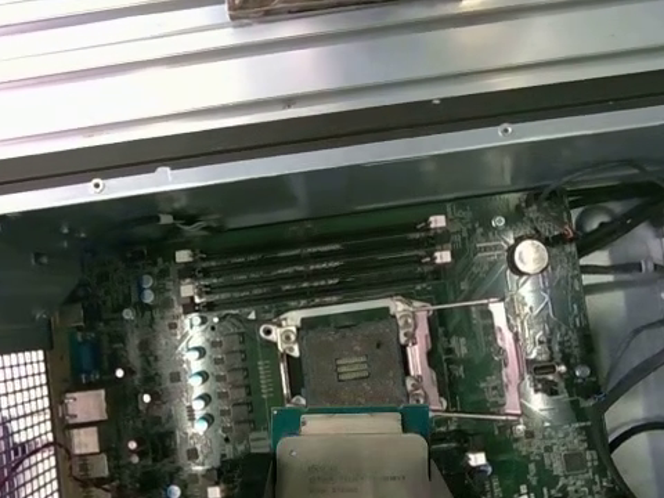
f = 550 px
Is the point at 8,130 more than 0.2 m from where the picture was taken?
yes

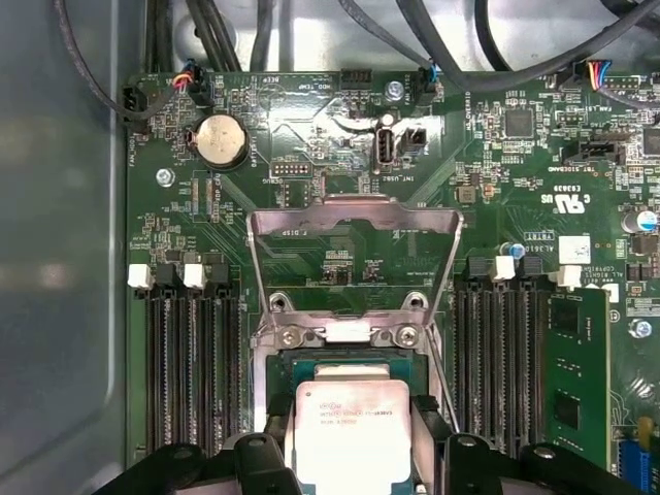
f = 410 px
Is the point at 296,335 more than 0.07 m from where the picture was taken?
yes

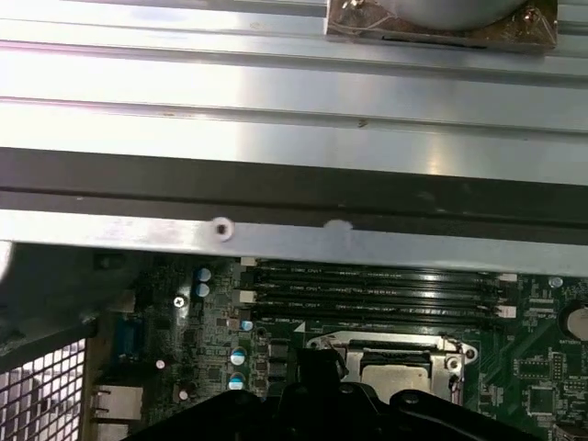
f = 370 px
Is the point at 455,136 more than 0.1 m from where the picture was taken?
yes

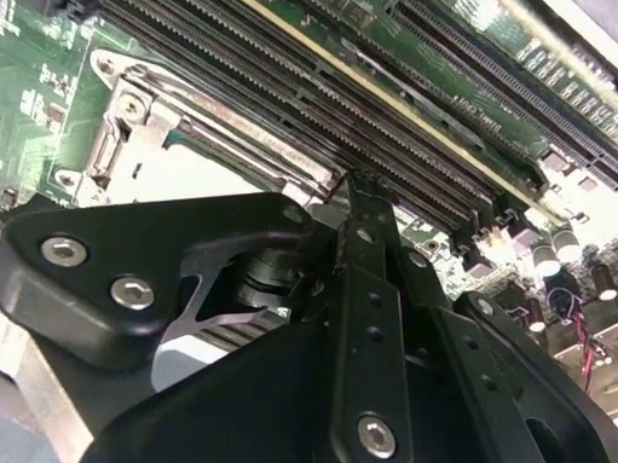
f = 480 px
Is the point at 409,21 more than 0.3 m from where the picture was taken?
no

